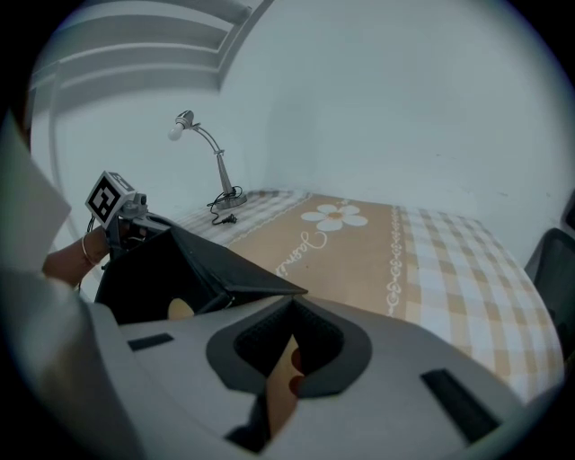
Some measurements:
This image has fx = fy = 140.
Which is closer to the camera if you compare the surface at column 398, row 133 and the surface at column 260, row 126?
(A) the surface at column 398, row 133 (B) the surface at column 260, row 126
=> A
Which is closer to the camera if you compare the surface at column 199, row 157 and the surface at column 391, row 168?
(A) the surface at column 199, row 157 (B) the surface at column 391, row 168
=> B
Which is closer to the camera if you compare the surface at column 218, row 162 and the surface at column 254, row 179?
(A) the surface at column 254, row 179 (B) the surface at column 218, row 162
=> B
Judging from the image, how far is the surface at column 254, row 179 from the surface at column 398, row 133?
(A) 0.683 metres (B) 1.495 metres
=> A
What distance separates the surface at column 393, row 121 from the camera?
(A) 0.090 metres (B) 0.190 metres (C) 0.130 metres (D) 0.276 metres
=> D
